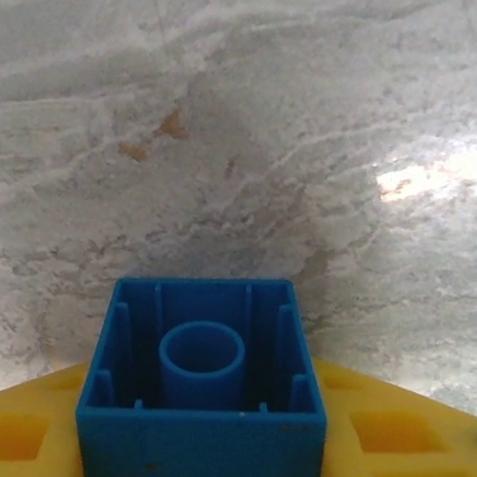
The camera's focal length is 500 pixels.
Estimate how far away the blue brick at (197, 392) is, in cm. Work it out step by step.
Physical span: about 3.2 cm
Endpoints: (83, 392), (319, 392)
Span in the image = 319 - 83 = 236 px
Distance from the camera = focal length * physical span / span in the image = 500 * 3.2 / 236 = 6.8 cm
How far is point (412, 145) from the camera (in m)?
0.08
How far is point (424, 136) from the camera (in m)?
0.08
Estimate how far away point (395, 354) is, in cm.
9.4
